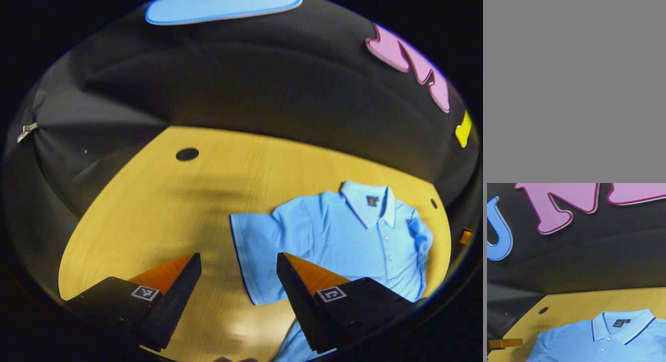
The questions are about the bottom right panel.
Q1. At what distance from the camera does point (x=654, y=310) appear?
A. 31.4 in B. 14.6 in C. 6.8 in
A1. B

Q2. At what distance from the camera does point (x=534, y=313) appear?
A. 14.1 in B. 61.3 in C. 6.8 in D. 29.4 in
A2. D

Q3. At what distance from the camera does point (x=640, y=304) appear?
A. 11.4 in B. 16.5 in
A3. B

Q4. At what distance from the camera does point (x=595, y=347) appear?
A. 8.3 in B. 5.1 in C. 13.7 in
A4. C

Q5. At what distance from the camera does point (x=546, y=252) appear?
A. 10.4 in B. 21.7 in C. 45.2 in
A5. B

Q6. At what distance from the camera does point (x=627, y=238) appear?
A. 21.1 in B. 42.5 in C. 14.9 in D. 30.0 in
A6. C

